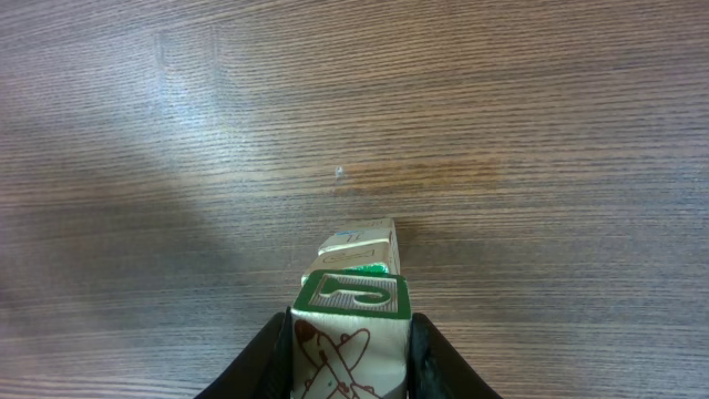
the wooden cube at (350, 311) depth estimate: 8.9 cm.
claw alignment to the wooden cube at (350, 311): 0.0 cm right, 0.8 cm up.
